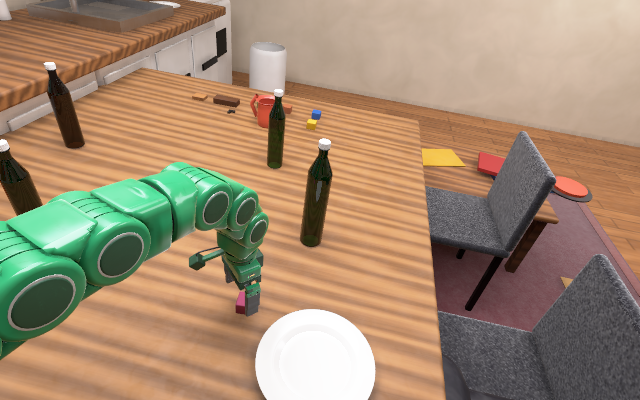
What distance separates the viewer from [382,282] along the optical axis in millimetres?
1000

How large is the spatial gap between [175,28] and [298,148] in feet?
4.336

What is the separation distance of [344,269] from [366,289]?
86 millimetres

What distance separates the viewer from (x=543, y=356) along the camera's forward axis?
116.6 centimetres

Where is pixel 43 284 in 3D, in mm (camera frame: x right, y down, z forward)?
(-255, 78, 332)

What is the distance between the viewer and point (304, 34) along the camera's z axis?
3.935m

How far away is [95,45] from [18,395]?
162.9cm

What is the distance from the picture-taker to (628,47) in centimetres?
347.3

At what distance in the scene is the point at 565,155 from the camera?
358.2 cm

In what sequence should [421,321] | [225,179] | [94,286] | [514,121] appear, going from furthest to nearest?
[514,121] > [421,321] > [225,179] > [94,286]

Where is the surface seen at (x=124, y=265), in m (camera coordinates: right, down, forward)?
(-0.222, 0.074, 0.409)

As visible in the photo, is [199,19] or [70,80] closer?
[70,80]

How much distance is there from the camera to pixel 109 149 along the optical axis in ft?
4.436

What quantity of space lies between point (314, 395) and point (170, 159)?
3.256 feet

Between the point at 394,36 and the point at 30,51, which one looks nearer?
the point at 30,51

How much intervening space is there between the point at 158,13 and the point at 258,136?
1298mm

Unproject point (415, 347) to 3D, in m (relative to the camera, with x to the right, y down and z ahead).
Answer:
(0.226, 0.350, 0.853)

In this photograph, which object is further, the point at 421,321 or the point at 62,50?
the point at 62,50

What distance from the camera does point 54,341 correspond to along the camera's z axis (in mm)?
759

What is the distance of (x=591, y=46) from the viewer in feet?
11.557

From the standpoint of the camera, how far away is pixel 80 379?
2.317 feet

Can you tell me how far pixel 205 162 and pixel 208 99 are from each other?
596mm

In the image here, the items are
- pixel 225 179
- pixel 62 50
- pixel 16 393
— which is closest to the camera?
pixel 225 179
